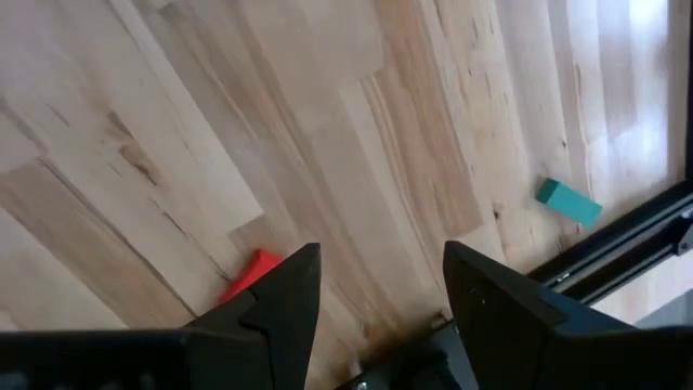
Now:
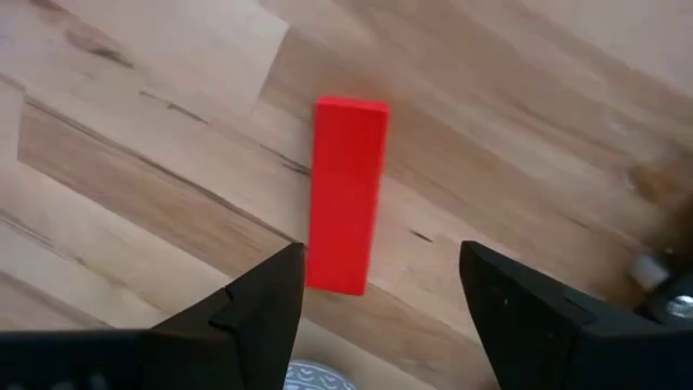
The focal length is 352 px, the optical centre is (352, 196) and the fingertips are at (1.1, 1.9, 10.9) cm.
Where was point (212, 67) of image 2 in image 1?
[209, 209]
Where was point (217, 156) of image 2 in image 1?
[176, 252]
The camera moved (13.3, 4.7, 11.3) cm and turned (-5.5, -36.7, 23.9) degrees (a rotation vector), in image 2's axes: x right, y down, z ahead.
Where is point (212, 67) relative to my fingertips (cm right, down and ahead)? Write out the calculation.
In image 1: (209, 209)
Lens distortion: small
Without the rotation = (209, 209) rotated by (5.5, 36.7, -23.9) degrees = (447, 183)
Shift in x = 447 - 212 = 235 px
Pixels from centre = 447 - 352 = 95 px
Depth = (focal length * move right - pixels from centre * move ahead) / shift = (352 * 13.3 - 95 * 11.3) / 235 = (4681.6 - 1073.5) / 235 = 3608.1 / 235 = 15.4 cm
Right of the camera = (x - centre x) * depth / focal length = (212 - 352) * 15.4 / 352 = -6.1 cm
Down from the camera = (y - centre y) * depth / focal length = (67 - 196) * 15.4 / 352 = -5.6 cm
From the fingertips = (right, down, depth) - fingertips = (-6.1, -5.6, 15.4) - (1.1, 1.9, 10.9) = (-7.2, -7.5, 4.5) cm
Between the fingers? no
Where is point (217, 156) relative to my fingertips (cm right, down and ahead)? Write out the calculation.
In image 1: (176, 252)
Lens distortion: small
Without the rotation = (176, 252) rotated by (5.5, 36.7, -23.9) degrees = (437, 230)
Shift in x = 437 - 217 = 220 px
Pixels from centre = 437 - 352 = 85 px
Depth = (focal length * move right - pixels from centre * move ahead) / shift = (352 * 13.3 - 85 * 11.3) / 220 = (4681.6 - 960.5) / 220 = 3721.1 / 220 = 16.9 cm
Right of the camera = (x - centre x) * depth / focal length = (217 - 352) * 16.9 / 352 = -6.5 cm
Down from the camera = (y - centre y) * depth / focal length = (156 - 196) * 16.9 / 352 = -1.9 cm
From the fingertips = (right, down, depth) - fingertips = (-6.5, -1.9, 16.9) - (1.1, 1.9, 10.9) = (-7.6, -3.8, 6.0) cm
Between the fingers? no
